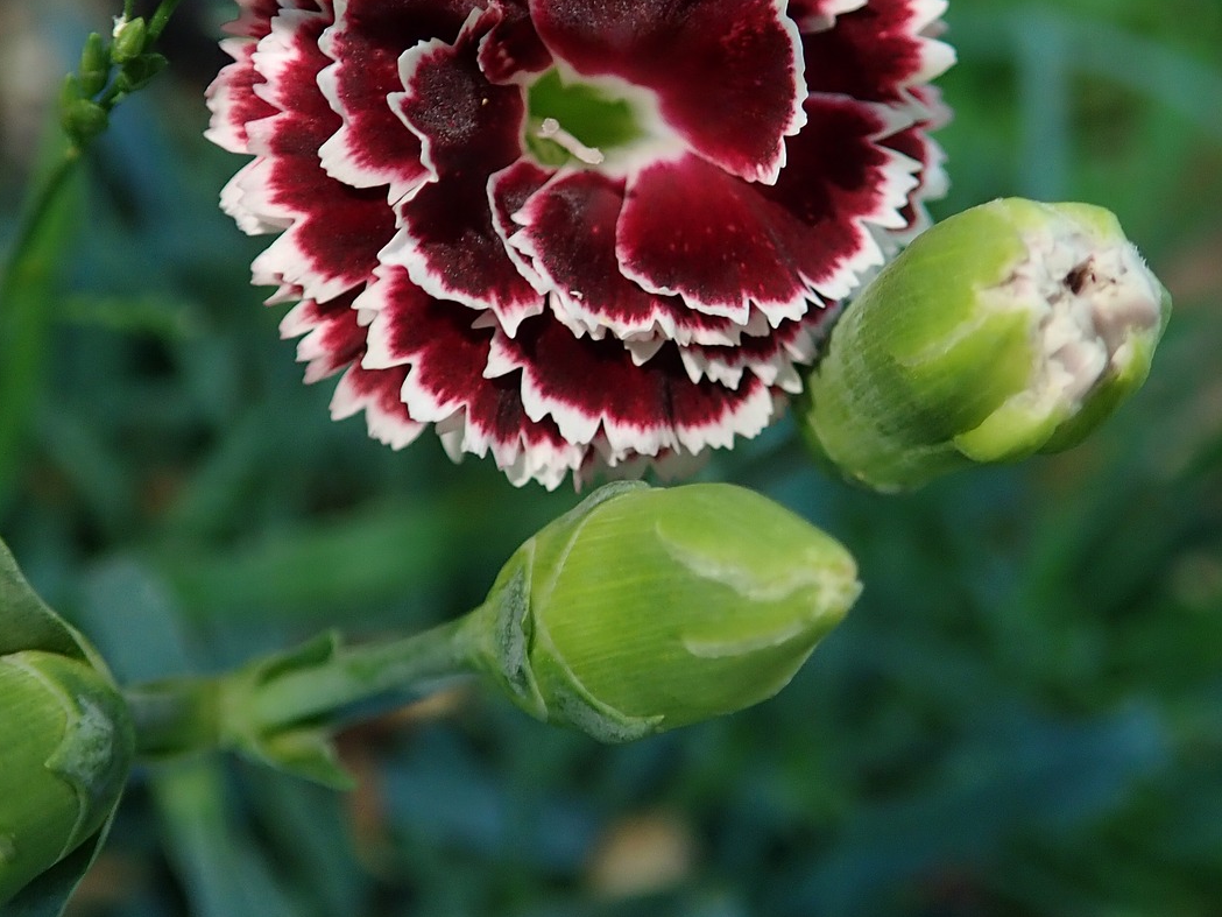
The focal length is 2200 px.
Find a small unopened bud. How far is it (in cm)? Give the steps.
Location: (661, 608)
Edge pixels: (478, 648), (854, 564)
Size in the image = √((854 − 478)² + (648 − 564)²) = 385 px
True size ≈ 1.9 cm
Distance from the camera = focal length × true size / size in the image = 2200 × 1.9 / 385 = 10.9 cm
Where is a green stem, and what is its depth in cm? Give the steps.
Location: (291, 691)
Edge pixels: (136, 729), (474, 646)
Size in the image = √((474 − 136)² + (729 − 646)²) = 348 px
True size ≈ 2.0 cm
Distance from the camera = focal length × true size / size in the image = 2200 × 2.0 / 348 = 12.6 cm
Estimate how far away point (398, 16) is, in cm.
11.4
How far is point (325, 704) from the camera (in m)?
0.12
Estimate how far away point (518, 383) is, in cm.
11.6
